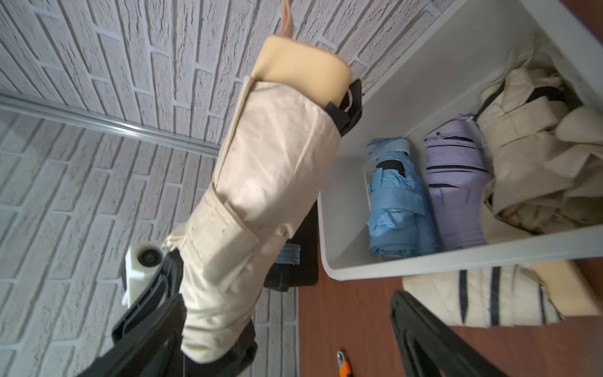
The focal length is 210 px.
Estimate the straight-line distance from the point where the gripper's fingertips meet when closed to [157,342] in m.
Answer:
0.052

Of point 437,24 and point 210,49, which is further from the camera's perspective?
point 210,49

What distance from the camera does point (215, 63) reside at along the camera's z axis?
0.487 m

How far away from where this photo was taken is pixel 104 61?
1.617 ft

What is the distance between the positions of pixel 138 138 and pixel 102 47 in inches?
11.05

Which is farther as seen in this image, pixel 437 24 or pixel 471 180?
pixel 471 180

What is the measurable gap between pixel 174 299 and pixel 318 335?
1.774 ft

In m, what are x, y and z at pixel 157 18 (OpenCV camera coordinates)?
(-0.259, -0.301, 0.410)

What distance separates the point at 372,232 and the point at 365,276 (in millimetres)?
81

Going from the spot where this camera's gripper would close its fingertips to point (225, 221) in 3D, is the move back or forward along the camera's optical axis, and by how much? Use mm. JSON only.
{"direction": "forward", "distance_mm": 39}

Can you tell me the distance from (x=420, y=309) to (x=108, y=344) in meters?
0.715

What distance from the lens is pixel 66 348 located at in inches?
18.62

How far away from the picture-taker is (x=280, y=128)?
0.130 meters

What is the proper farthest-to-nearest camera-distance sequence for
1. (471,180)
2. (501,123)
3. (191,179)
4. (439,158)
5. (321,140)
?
1. (191,179)
2. (439,158)
3. (471,180)
4. (501,123)
5. (321,140)

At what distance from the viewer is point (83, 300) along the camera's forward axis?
0.511 metres

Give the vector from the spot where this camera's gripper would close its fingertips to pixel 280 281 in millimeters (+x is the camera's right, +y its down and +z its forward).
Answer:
(-25, 168, 419)

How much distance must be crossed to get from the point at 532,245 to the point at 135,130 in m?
0.869

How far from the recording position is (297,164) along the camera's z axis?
13.1 centimetres

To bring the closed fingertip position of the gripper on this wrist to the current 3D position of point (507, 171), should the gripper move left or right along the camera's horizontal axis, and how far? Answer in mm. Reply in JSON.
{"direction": "right", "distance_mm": 205}

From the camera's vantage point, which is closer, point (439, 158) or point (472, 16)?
point (472, 16)

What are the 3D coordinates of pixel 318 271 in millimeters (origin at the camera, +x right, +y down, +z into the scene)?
(74, 216, 564)

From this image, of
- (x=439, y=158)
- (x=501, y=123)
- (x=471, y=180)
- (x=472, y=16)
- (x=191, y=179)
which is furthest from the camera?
(x=191, y=179)

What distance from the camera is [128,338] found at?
70 mm

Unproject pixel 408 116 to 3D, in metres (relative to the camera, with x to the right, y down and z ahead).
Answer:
(0.170, -0.092, 0.303)

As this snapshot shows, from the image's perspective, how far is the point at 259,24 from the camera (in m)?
0.409

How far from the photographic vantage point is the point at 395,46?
425 mm

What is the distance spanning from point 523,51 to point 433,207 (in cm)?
17.9
